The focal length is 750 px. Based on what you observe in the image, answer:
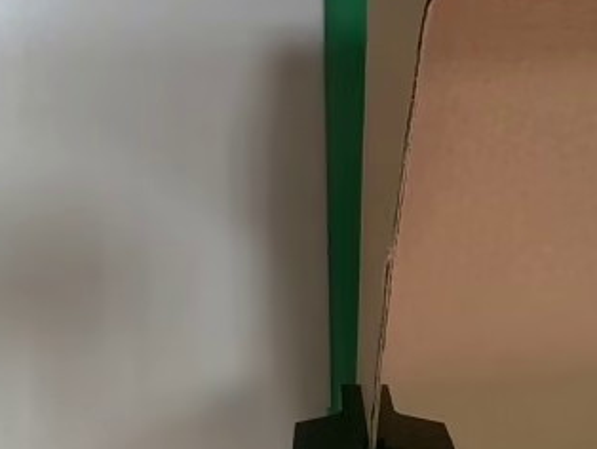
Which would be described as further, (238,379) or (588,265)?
(238,379)

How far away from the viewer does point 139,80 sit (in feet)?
0.74

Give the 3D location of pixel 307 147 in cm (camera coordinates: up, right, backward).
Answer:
(2.6, 0.3, -25.3)

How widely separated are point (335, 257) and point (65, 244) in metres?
0.09

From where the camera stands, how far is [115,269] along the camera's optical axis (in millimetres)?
229

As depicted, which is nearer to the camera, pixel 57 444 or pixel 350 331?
pixel 57 444

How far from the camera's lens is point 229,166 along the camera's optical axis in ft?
0.79

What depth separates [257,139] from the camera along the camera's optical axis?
244 mm

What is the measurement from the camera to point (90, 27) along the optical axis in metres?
0.21

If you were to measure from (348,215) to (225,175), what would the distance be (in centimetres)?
4.7

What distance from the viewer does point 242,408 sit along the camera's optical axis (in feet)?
0.83

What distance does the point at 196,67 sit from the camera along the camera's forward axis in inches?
9.11

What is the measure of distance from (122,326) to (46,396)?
0.095 ft

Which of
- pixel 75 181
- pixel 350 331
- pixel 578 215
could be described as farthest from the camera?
pixel 350 331

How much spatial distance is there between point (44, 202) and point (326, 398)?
118 mm

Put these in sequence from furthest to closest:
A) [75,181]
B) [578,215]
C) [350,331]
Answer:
[350,331] > [75,181] > [578,215]

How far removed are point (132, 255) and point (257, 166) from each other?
4.9cm

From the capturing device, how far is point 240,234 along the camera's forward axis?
0.25 metres

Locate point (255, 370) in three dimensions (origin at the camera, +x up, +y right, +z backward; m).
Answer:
(-0.048, -0.014, -0.255)

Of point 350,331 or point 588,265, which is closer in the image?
point 588,265

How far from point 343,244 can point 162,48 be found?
9.1cm

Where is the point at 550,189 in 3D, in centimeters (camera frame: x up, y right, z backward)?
(0.9, 6.3, -18.4)

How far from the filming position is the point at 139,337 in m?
0.24
